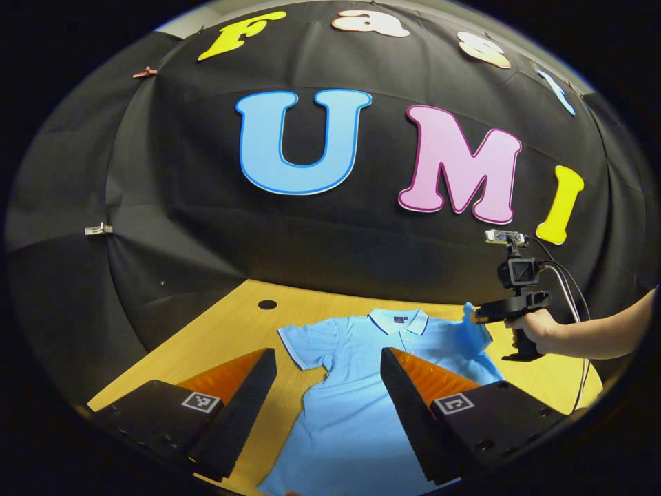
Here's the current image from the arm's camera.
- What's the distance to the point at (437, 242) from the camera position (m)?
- 0.517m.
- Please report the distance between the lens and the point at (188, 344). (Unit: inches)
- 13.7in.
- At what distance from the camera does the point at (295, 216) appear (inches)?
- 20.9in.
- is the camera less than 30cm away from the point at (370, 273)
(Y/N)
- N.
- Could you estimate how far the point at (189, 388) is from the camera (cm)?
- 6.9cm.
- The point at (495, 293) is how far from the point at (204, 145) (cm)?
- 99.5cm.
